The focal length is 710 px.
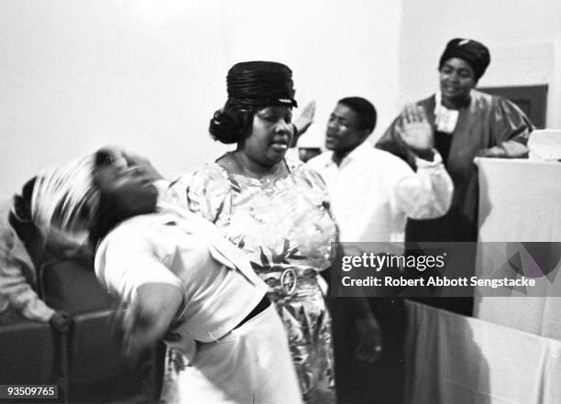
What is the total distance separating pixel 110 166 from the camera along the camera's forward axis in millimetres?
1274

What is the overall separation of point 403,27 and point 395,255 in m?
0.72

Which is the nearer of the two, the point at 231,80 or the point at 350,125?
the point at 231,80

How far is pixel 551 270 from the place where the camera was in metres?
2.01

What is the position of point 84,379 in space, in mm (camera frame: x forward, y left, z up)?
(1897, 527, -478)

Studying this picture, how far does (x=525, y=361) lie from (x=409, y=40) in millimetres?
1039

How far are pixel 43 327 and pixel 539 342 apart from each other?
53.2 inches

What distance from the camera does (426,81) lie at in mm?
2322

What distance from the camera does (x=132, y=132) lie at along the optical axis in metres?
1.85

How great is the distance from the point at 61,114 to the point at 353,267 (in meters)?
0.93

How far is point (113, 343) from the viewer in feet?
6.35

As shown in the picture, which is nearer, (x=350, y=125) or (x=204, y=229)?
(x=204, y=229)

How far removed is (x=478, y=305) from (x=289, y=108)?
3.05 feet

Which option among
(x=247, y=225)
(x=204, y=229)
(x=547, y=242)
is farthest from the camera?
(x=547, y=242)

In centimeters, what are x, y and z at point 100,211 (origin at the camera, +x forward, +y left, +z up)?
(123, 31, -2)

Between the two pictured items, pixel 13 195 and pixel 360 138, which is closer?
pixel 13 195

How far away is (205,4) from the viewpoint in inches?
74.8

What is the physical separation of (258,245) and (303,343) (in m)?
0.27

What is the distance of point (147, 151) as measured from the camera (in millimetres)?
1875

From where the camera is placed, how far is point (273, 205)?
1.69 metres

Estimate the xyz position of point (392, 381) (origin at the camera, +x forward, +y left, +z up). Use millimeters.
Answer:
(2377, -378, -606)

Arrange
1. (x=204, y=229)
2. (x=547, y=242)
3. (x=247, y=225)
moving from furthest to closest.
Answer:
(x=547, y=242) → (x=247, y=225) → (x=204, y=229)

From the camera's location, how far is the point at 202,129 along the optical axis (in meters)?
1.89
